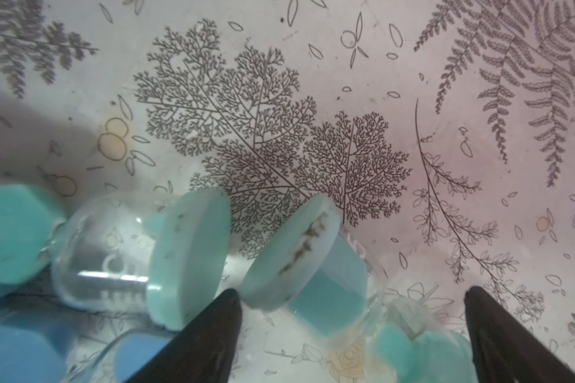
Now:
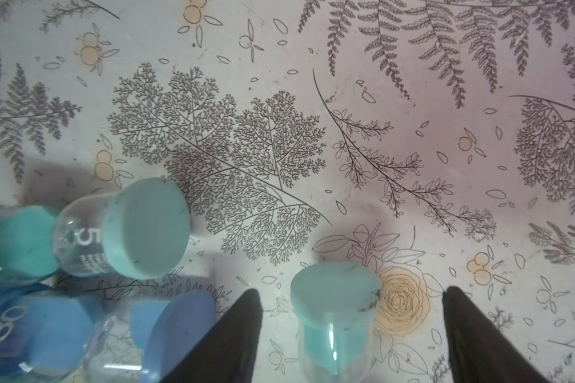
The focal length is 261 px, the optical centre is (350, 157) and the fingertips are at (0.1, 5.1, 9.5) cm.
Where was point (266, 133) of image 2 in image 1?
[343, 156]
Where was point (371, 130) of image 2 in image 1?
[458, 185]
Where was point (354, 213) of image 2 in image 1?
[414, 269]
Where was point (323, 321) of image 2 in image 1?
out of view
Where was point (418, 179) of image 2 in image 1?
[489, 248]
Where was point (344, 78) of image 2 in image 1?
[448, 121]
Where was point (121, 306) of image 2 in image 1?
[109, 347]
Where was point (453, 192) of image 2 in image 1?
[516, 270]
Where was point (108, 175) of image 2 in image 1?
[117, 153]
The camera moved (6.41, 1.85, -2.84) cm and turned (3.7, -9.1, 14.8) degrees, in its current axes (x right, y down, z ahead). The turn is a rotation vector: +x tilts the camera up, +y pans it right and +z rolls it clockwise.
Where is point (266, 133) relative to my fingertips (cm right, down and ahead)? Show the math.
Same point in image 1: (343, 156)
Lens distortion: small
Without the rotation = (343, 156) rotated by (-3.7, 9.1, -14.8) degrees = (386, 169)
Parallax in x = 386 - 266 = 120 px
Pixels from centre = 386 - 350 = 36 px
Depth = (focal length · move right - pixels from centre · move ahead) / parallax = (261 · 6.41 - 36 · (-2.84)) / 120 = (1673.01 - (-102.24)) / 120 = 1775.25 / 120 = 14.8 cm
Right of the camera = (x - centre x) · depth / focal length = (266 - 350) · 14.8 / 261 = -4.8 cm
Down from the camera = (y - centre y) · depth / focal length = (133 - 157) · 14.8 / 261 = -1.4 cm
Offset = (right, down, depth) - fingertips = (-4.8, -1.4, 14.8) - (0.1, 5.1, 9.5) = (-4.9, -6.5, 5.3) cm
If I closed now, would that point be between the fingertips? no
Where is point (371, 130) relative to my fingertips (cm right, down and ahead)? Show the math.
Same point in image 1: (458, 185)
Lens distortion: small
Without the rotation = (458, 185) rotated by (-3.7, 9.1, -14.8) degrees = (517, 168)
Parallax in x = 517 - 371 = 146 px
Pixels from centre = 517 - 350 = 167 px
Depth = (focal length · move right - pixels from centre · move ahead) / parallax = (261 · 6.41 - 167 · (-2.84)) / 146 = (1673.01 - (-474.28)) / 146 = 2147.29 / 146 = 14.7 cm
Right of the camera = (x - centre x) · depth / focal length = (371 - 350) · 14.7 / 261 = 1.2 cm
Down from the camera = (y - centre y) · depth / focal length = (130 - 157) · 14.7 / 261 = -1.5 cm
Offset = (right, down, depth) - fingertips = (1.2, -1.5, 14.7) - (0.1, 5.1, 9.5) = (1.1, -6.6, 5.2) cm
If I closed now, would that point be between the fingertips? no
